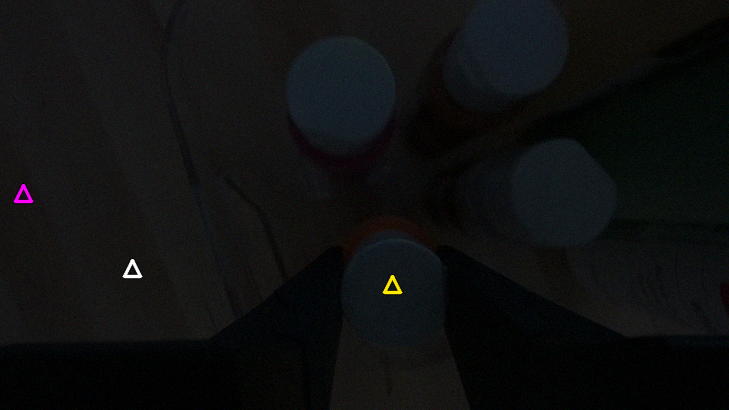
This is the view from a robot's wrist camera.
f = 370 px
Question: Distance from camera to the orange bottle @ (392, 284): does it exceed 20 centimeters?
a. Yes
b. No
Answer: b

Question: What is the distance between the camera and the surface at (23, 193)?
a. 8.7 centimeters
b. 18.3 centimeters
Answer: b

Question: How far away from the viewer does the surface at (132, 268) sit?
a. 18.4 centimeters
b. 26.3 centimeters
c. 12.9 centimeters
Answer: a

